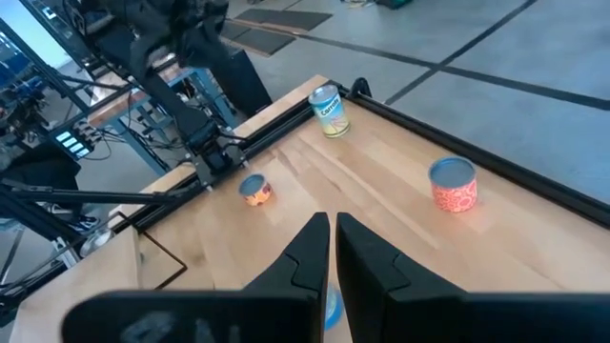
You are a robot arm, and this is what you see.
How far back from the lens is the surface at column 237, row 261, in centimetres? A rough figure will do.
56 centimetres

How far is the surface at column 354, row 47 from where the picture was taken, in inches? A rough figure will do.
125 inches

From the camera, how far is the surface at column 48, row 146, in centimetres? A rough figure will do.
196 centimetres

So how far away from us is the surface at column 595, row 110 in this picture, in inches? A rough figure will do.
60 inches

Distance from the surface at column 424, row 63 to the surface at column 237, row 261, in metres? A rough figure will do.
2.41 metres

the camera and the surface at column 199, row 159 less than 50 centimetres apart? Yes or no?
no

